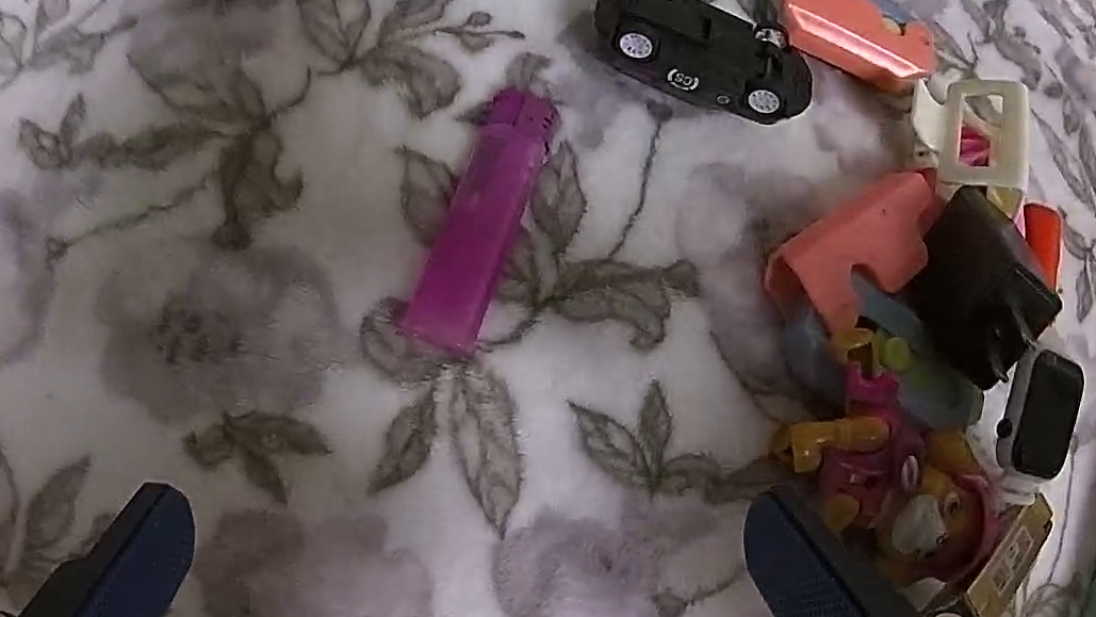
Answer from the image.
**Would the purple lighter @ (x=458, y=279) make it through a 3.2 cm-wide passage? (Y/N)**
Y

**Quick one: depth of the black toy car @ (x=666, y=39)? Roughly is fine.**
around 18 cm

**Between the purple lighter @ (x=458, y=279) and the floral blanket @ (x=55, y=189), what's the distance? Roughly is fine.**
around 14 cm

